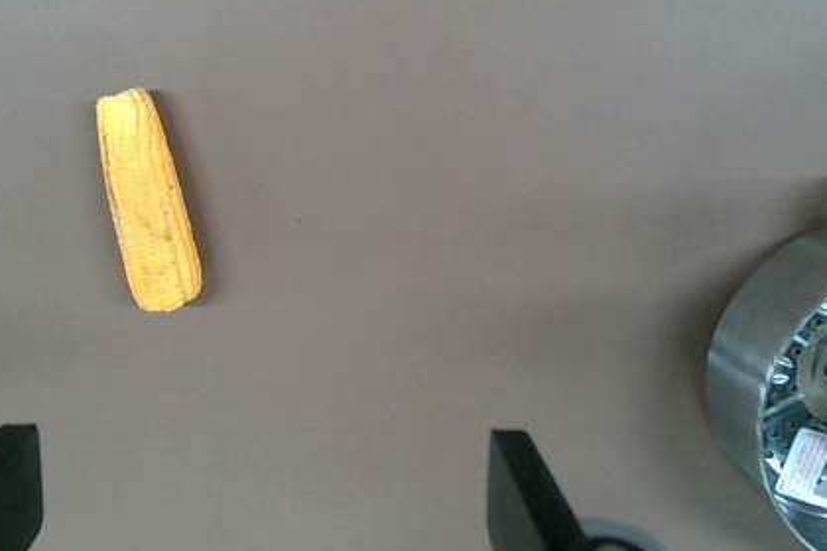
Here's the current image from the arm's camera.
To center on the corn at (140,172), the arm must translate left.
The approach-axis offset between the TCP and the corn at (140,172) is 13.9 inches.
